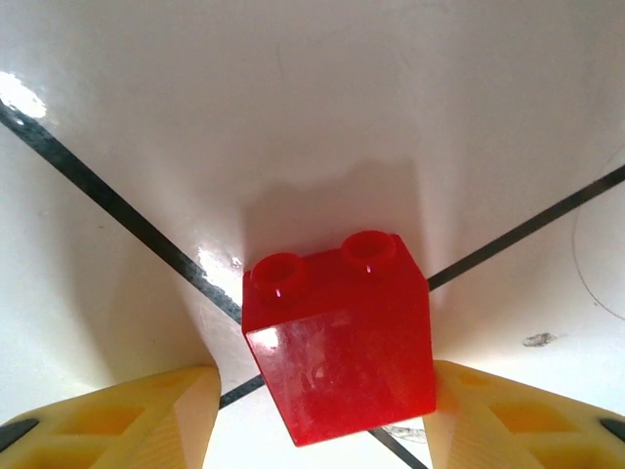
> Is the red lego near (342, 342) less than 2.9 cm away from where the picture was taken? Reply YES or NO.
NO
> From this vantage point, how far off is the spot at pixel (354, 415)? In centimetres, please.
7.7 cm
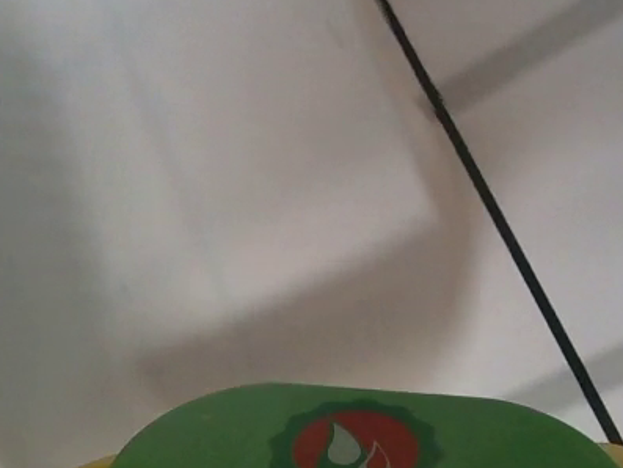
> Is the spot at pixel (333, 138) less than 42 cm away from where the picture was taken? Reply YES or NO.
YES
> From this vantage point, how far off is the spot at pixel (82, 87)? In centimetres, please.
26.7 cm
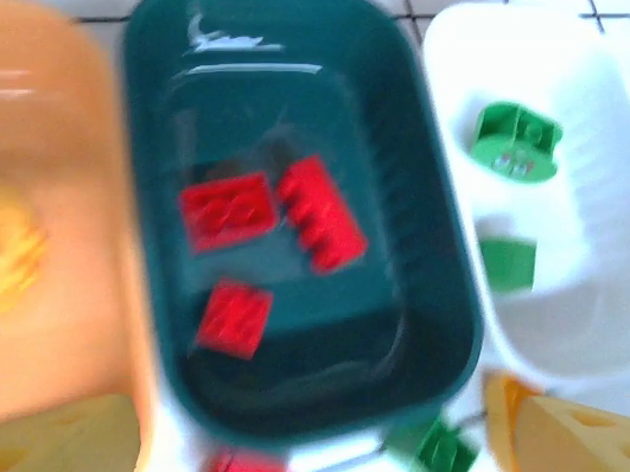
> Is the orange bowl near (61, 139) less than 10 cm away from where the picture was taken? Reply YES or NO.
NO
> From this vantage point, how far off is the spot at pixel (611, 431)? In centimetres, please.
7.4 cm
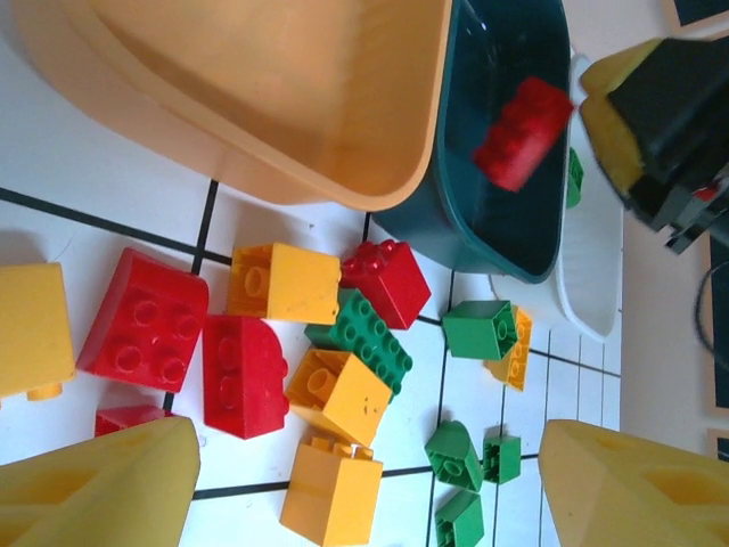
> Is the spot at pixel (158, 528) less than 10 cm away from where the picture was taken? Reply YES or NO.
YES
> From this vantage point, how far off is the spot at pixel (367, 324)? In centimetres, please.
24.1 cm
